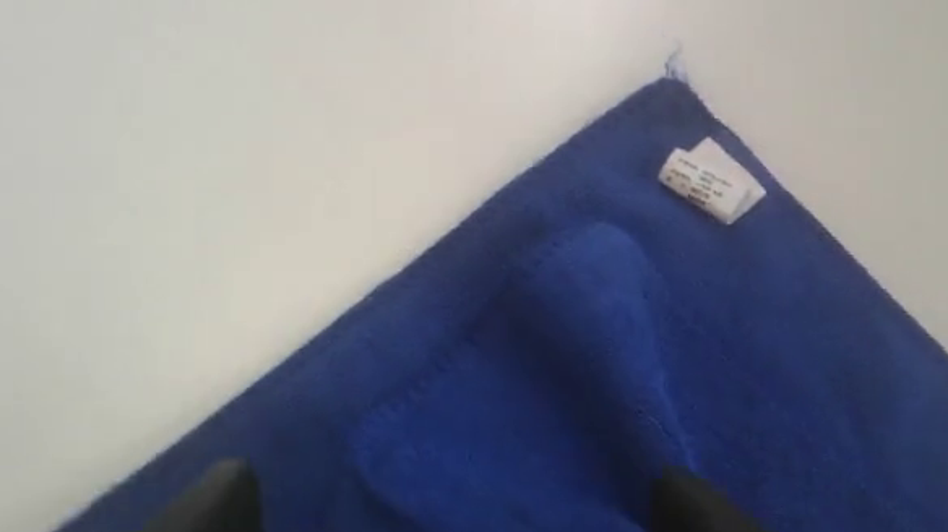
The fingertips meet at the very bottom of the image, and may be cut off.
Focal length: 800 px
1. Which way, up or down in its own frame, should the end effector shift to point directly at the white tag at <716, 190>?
Up
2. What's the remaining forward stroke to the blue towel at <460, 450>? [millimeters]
Around 101 millimeters
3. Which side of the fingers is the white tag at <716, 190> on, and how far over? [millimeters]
Right 84 millimeters
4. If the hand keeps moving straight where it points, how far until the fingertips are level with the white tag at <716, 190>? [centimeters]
Around 14.3 centimeters
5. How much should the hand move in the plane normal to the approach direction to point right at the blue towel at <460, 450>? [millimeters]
Right 4 millimeters, then down 46 millimeters
